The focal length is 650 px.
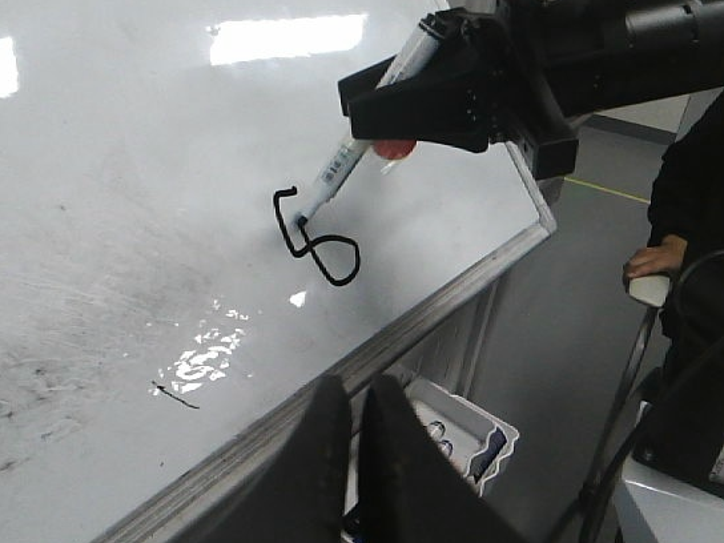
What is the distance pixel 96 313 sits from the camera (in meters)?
0.27

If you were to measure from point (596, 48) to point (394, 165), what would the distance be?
188 mm

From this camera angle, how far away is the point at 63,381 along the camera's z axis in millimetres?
255

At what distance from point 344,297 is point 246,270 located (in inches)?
2.85

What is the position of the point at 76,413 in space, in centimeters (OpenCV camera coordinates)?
(-10.9, 5.4, 25.5)

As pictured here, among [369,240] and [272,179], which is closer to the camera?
[272,179]

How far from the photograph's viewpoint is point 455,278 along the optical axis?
49.0 centimetres

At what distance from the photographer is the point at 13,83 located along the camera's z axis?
0.28 metres

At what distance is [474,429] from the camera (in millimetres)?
605

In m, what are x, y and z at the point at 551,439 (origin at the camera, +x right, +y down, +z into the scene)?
(0.466, 0.412, 1.648)

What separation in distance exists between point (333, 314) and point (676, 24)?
23.1 cm

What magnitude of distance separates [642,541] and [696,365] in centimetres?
12.7

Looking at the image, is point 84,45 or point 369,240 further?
point 369,240

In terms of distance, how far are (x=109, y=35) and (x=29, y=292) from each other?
138mm

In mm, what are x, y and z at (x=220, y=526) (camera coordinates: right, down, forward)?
(-15, 26, 70)

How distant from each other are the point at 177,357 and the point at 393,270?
178mm

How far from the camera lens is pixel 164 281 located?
0.30m

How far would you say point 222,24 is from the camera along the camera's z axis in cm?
38.1

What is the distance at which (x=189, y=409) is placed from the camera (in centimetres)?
29.2

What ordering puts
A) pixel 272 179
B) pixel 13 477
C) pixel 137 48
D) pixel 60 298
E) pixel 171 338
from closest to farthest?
pixel 13 477
pixel 60 298
pixel 171 338
pixel 137 48
pixel 272 179

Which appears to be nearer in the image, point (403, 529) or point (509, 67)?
point (403, 529)

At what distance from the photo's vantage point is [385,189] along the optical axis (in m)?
0.46

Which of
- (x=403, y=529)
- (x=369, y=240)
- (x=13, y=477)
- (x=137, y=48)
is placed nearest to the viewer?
(x=403, y=529)
